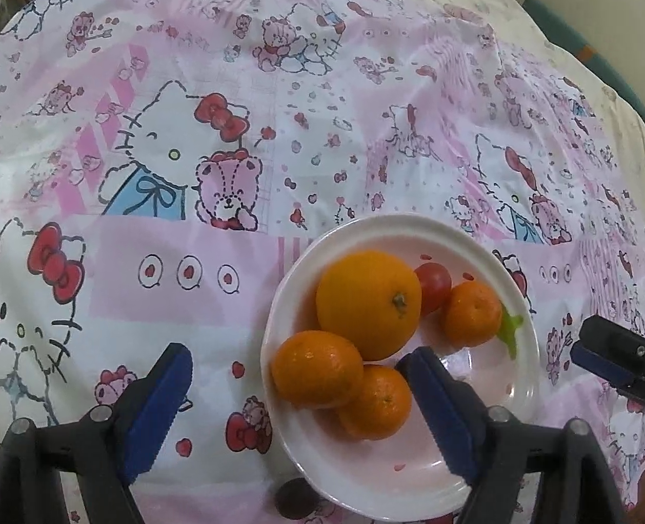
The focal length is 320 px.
Query: What's nearer the camera in this picture, the white plate at [517, 305] or the point at [254, 394]?
Result: The point at [254, 394] is closer to the camera.
Query: i need the depth for the red tomato at [434, 286]
Answer in millimeters. Roughly is fine.
Result: 195 millimetres, roughly.
Query: How far away does the point at [282, 1] sit from the point where this was shot, in millimeters? Roughly is fine.
Result: The point at [282, 1] sits about 276 millimetres away.
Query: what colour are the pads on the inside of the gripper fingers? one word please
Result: blue
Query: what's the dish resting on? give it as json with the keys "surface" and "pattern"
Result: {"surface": "cloth", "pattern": "cartoon characters"}
Query: Please compare the point at [402, 178] and the pink patterned cloth at [194, 166] and say which is nearer to the camera.
Result: Looks like the pink patterned cloth at [194, 166].
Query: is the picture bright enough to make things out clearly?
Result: yes, it's evenly lit and most things are easy to make out.
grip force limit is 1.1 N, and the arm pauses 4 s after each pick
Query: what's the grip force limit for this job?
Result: 1.1 N
